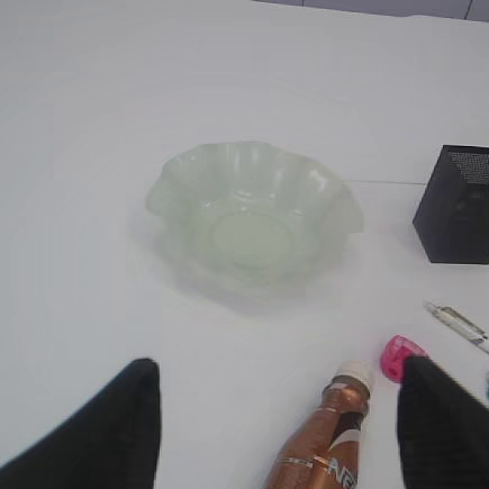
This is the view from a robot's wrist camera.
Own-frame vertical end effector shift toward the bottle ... Down
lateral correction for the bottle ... Right
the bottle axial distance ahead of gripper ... 7.3 inches
